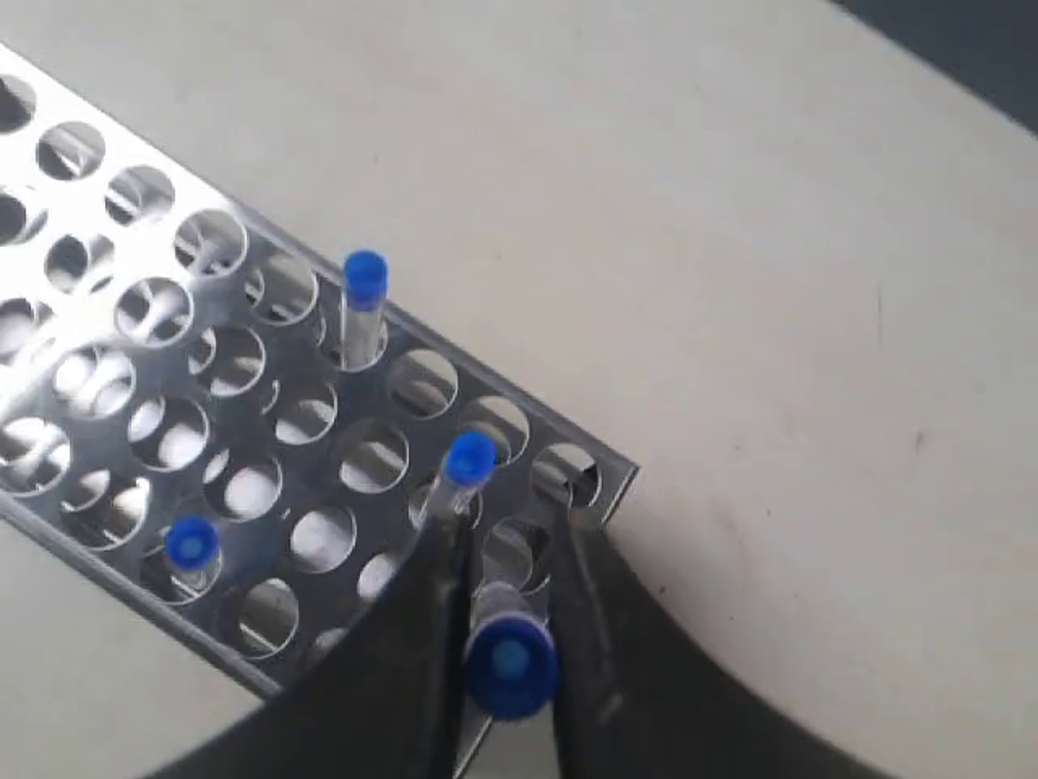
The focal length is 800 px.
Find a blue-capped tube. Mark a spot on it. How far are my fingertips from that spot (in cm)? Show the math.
Where the fingertips would meet: pixel (513, 568), depth ≈ 12.0 cm
Blue-capped tube: pixel (365, 275), depth ≈ 21.4 cm
Forward = object depth - fingertip depth = 21.4 - 12.0 = 9.4 cm
Right of the fingertips ≈ -4.0 cm
Down from the fingertips ≈ -5.3 cm
Distance = √(forward² + right² + down²) = √(9.4² + (-4.0)² + (-5.3)²) = 11.5 cm
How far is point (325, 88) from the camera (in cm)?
36.1
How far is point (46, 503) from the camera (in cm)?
22.0
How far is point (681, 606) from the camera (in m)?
0.323
